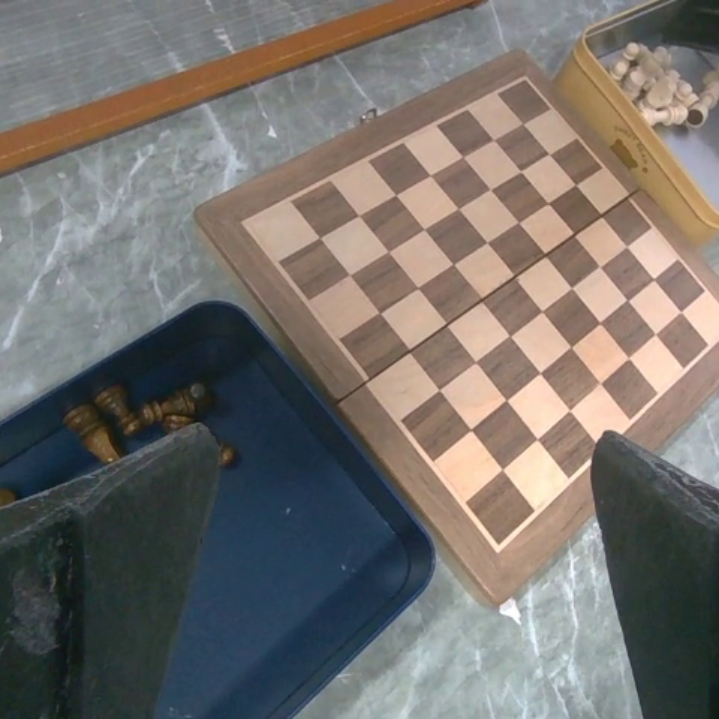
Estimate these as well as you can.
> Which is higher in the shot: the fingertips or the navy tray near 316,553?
The fingertips are higher in the shot.
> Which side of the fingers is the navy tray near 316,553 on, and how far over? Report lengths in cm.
For the navy tray near 316,553: 5.6 centimetres to the left.
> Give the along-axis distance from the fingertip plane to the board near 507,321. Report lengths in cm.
Around 20.2 centimetres to go.
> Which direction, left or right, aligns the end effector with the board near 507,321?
Should be right.
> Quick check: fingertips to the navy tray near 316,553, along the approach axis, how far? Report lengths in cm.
6.2 centimetres or so.
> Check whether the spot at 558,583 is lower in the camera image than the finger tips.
Yes.
